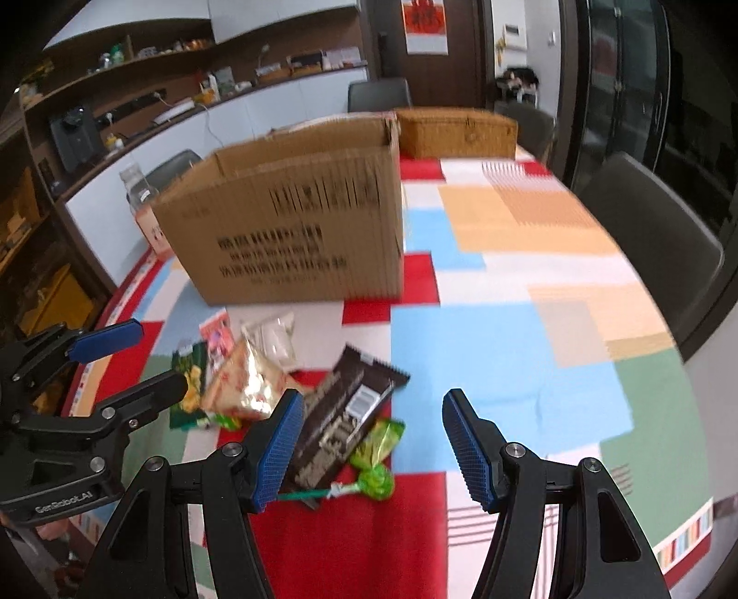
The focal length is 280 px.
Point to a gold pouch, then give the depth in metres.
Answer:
(245, 383), 0.191 metres

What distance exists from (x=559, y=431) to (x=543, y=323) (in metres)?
0.11

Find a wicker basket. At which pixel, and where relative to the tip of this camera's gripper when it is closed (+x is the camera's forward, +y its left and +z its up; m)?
(457, 132), offset (0.345, -0.171, 0.417)

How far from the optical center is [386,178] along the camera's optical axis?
181 millimetres

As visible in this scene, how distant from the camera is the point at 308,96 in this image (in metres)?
1.49

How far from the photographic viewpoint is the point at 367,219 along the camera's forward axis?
0.682 ft

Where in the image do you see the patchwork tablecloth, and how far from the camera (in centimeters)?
(508, 332), 24.5 centimeters

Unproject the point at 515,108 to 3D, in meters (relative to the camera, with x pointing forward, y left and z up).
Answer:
(0.663, -0.472, 0.694)

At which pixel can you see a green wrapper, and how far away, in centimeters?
(383,438), 18.1 centimeters

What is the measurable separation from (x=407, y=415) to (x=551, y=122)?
784mm

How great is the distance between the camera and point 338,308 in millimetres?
286

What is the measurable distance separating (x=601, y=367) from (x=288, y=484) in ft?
0.95

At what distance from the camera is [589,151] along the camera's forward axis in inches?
45.43

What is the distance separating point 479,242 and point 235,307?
0.31 meters

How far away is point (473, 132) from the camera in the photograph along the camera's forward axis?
475 mm

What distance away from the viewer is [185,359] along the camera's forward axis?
0.24 metres

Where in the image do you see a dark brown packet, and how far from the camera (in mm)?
[346,415], 199 mm

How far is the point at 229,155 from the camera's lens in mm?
289

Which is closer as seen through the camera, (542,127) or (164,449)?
(164,449)

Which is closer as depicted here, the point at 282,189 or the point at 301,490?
the point at 301,490

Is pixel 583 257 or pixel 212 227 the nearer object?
pixel 212 227

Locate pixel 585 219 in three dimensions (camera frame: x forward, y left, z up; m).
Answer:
(0.353, -0.351, 0.162)

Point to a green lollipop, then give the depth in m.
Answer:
(378, 482), 0.159 m
